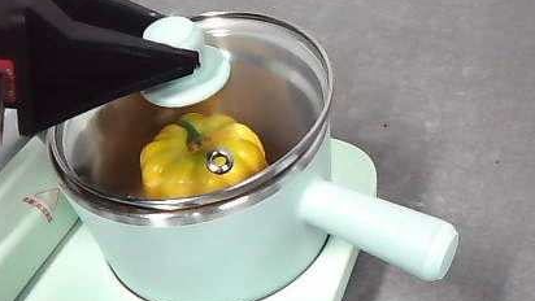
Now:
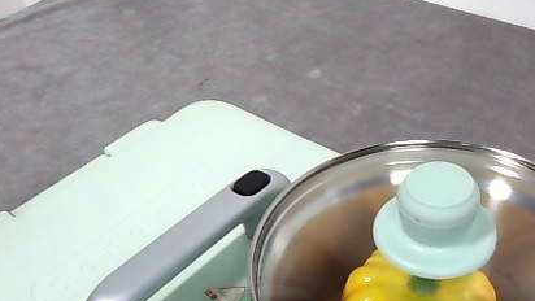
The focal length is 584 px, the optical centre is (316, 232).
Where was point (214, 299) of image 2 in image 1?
[32, 202]
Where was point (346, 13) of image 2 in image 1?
out of view
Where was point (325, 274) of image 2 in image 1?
[123, 158]
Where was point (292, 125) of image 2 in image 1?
hidden
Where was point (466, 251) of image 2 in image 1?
[206, 87]
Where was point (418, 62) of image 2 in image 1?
out of view
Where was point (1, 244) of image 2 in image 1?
out of view
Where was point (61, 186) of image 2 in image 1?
out of view
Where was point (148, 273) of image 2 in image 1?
out of view
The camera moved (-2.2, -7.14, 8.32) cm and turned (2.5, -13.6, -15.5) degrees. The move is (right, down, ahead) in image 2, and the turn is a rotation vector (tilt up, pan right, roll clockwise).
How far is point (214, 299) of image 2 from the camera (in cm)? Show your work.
Same point in image 1: (32, 202)
Lens distortion: small
With the camera's turn undone = (32, 202) rotated by (-2.5, 13.6, 15.5) degrees = (201, 178)
Disparity in y = 178 - 299 = -121 px
Pixels from centre = 178 - 232 = -54 px
Depth = (focal length × move down - pixels from centre × move ahead) / disparity = (584 × (-7.14) - (-54) × 8.32) / (-121) = (-4169.76 - (-449.28)) / (-121) = -3720.48 / (-121) = 30.7 cm
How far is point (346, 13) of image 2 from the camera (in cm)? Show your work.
Same point in image 1: out of view, so can't triangulate
Estimated depth ≈ 72.3 cm
